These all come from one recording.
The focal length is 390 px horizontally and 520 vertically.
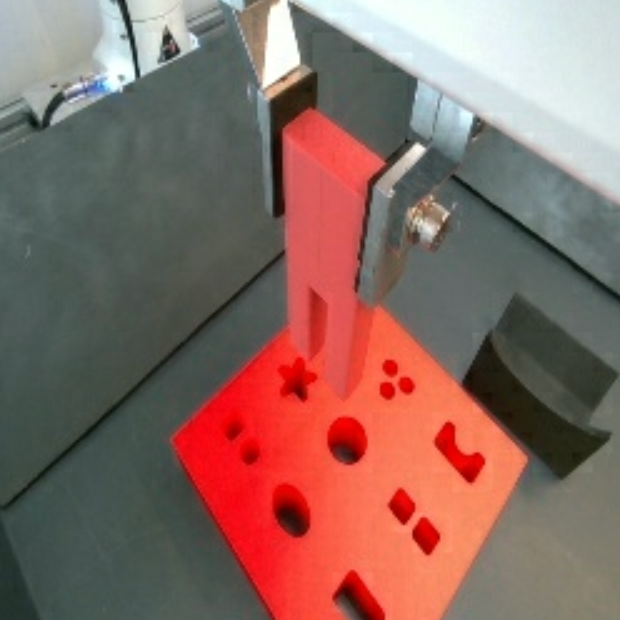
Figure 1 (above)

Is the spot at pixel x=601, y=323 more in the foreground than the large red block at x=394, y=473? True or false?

False

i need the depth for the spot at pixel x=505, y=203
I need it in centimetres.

Approximately 56.9 centimetres

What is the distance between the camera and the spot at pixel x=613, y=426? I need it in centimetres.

Approximately 42.5 centimetres

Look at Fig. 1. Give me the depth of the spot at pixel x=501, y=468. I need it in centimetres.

Approximately 34.5 centimetres

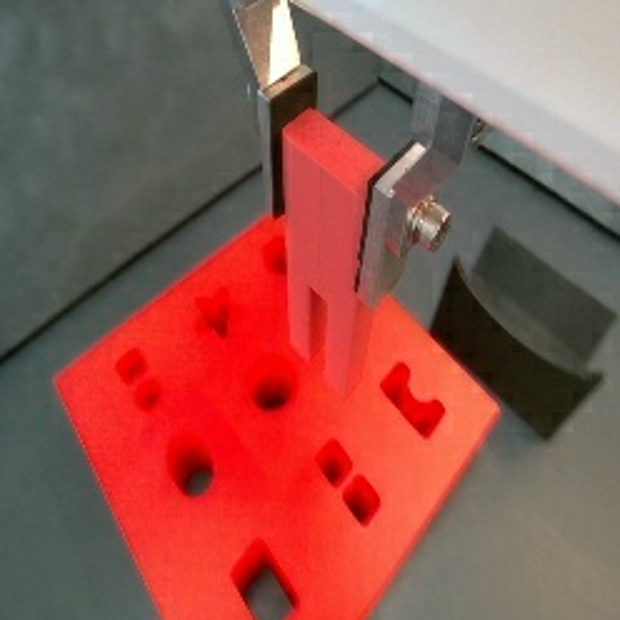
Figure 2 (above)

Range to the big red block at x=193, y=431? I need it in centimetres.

Approximately 26.1 centimetres

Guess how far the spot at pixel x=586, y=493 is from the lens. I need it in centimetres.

Approximately 29.9 centimetres

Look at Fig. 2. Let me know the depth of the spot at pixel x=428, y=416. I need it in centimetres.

Approximately 28.7 centimetres

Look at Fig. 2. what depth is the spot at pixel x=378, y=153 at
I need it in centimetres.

Approximately 49.5 centimetres

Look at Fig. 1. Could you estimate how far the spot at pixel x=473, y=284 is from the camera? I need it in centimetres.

Approximately 51.3 centimetres

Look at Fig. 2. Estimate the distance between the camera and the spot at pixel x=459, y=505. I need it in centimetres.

Approximately 29.2 centimetres

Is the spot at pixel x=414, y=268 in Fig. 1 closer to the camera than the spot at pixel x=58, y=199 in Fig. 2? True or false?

False

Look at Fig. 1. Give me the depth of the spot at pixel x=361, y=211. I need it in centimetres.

Approximately 12.2 centimetres

